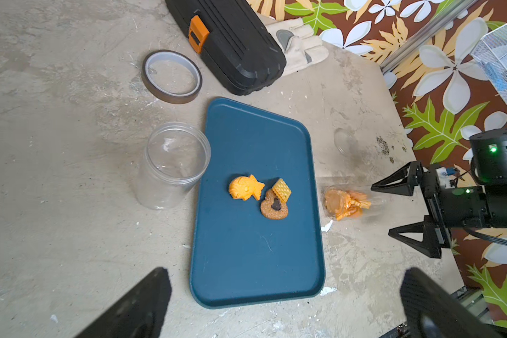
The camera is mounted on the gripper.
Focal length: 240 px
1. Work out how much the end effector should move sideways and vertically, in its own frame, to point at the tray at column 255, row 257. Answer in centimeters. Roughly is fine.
left: 5 centimeters; down: 21 centimeters
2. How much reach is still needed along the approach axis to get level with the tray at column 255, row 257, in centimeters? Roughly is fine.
19 centimeters
